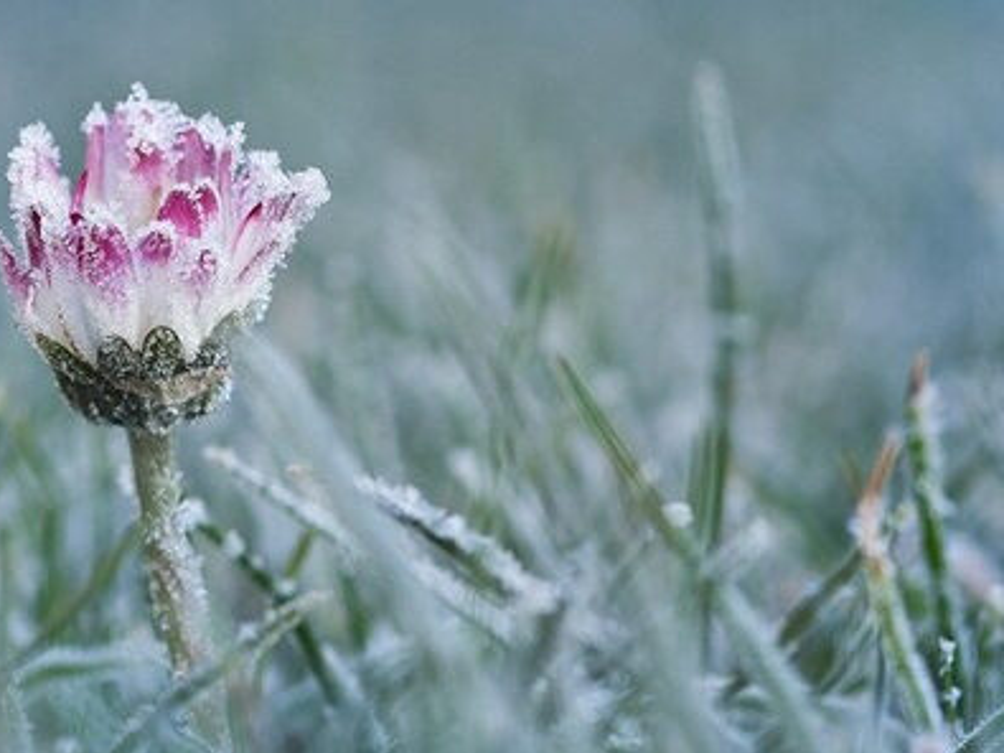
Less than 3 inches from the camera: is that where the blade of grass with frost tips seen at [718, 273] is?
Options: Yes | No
No
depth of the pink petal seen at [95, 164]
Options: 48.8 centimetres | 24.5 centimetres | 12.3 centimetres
12.3 centimetres
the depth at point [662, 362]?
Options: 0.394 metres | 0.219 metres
0.219 metres
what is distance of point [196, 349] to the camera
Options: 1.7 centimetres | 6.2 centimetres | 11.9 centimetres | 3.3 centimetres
11.9 centimetres
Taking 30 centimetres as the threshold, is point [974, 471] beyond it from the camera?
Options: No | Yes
No
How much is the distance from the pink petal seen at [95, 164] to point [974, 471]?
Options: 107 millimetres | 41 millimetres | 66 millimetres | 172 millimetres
66 millimetres
